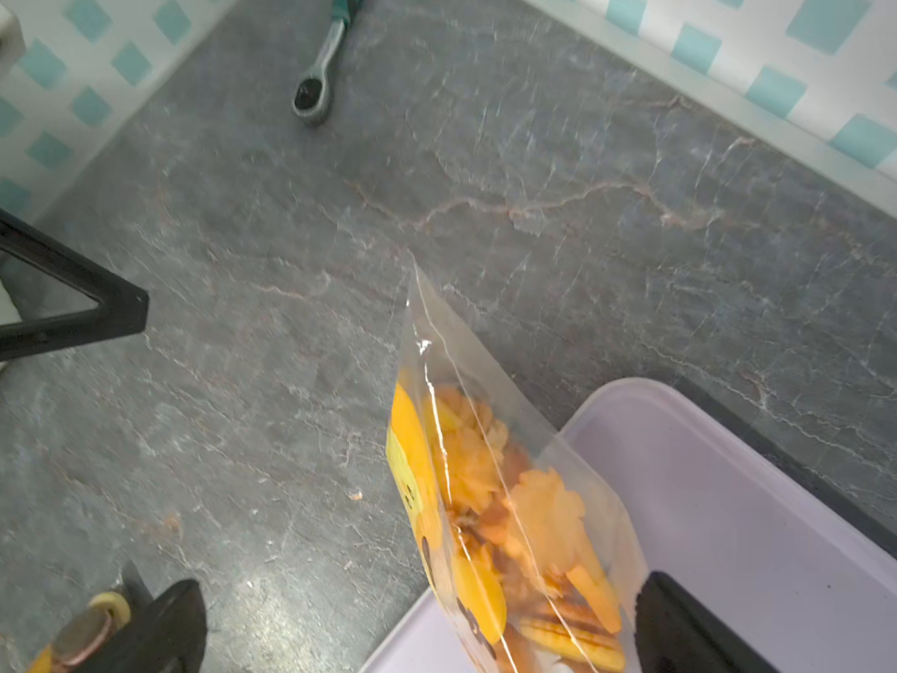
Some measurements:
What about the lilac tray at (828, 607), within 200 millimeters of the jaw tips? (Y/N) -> N
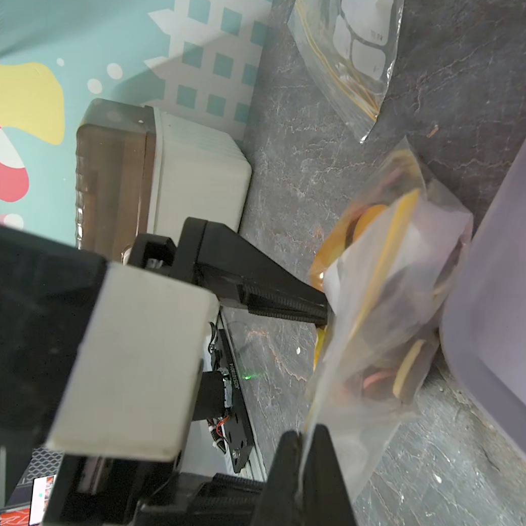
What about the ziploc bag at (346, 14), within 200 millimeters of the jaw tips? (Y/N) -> N
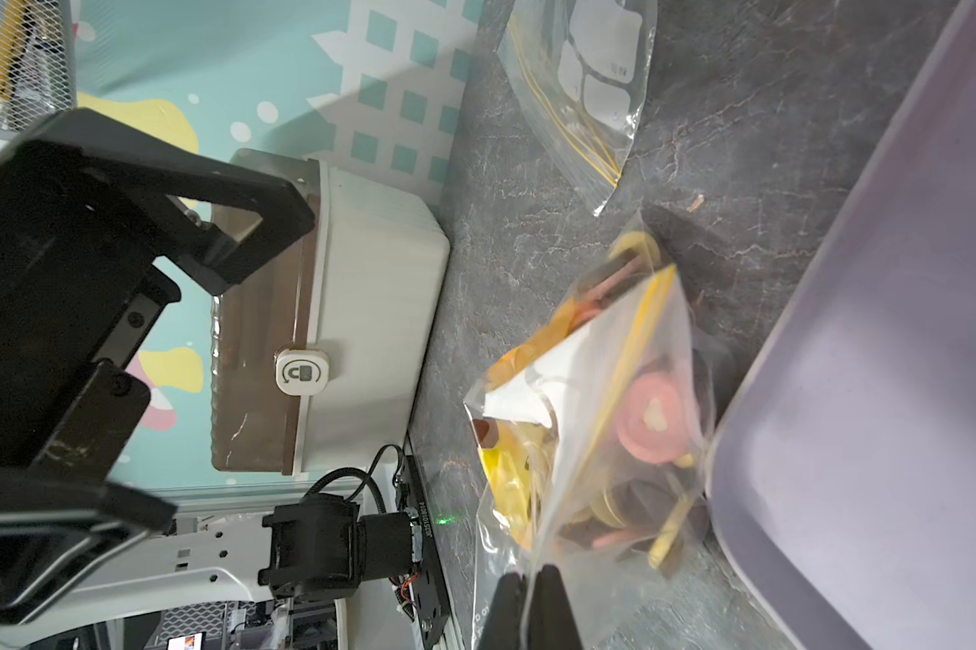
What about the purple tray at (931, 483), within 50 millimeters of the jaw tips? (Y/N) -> N
